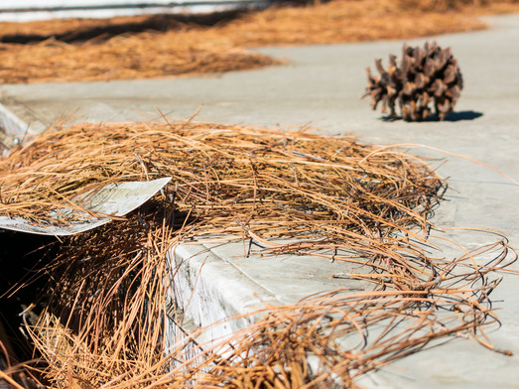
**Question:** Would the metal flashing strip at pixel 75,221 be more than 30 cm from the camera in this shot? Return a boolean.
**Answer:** True

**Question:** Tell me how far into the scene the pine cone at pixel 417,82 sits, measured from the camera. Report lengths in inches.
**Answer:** 26.6

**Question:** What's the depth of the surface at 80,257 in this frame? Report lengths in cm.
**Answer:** 52.3

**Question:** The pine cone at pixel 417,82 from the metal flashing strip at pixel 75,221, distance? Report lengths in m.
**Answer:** 0.329

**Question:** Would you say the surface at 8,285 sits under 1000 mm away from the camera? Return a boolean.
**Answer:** True

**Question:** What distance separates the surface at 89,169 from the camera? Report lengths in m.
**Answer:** 0.537

